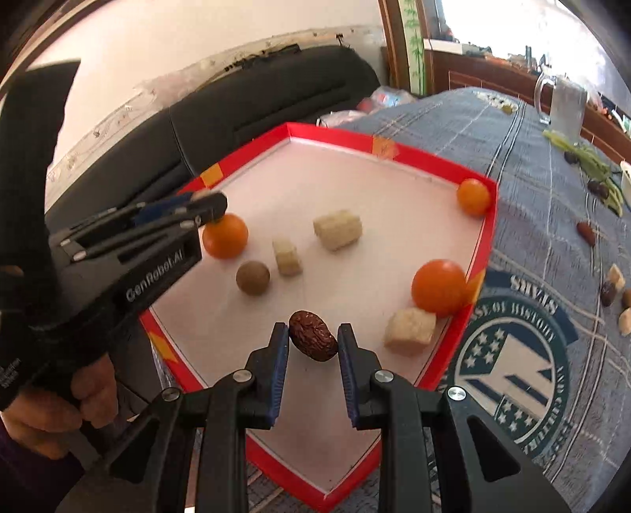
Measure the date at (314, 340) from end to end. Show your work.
True span ~ 2.9 cm
Edge pixels: (294, 312), (328, 360)
Span in pixels = sqrt((328 - 294)**2 + (360 - 312)**2) = 59 px
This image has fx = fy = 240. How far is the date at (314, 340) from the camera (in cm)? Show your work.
Distance = focal length * true span / span in pixels = 240 * 2.9 / 59 = 11.8 cm
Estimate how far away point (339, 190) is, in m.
0.213
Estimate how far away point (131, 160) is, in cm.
62.6
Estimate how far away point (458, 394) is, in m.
0.061
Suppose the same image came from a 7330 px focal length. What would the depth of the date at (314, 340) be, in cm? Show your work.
Distance = focal length * true span / span in pixels = 7330 * 2.9 / 59 = 360.3 cm
